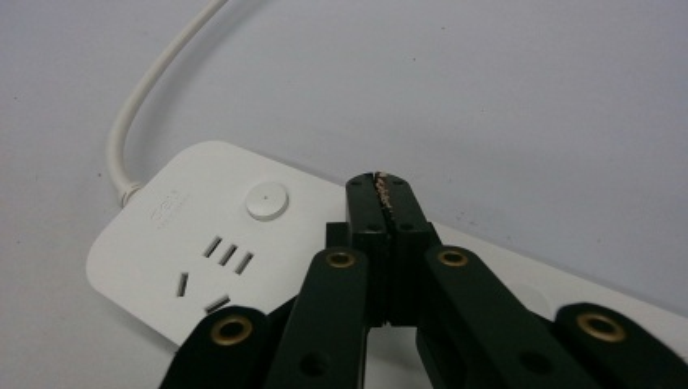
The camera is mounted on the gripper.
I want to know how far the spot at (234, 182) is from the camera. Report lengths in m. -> 0.127 meters
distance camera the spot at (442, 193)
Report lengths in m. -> 0.154 meters
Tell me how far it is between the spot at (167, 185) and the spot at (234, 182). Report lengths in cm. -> 2.4 centimeters
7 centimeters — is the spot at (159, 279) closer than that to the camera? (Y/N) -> N
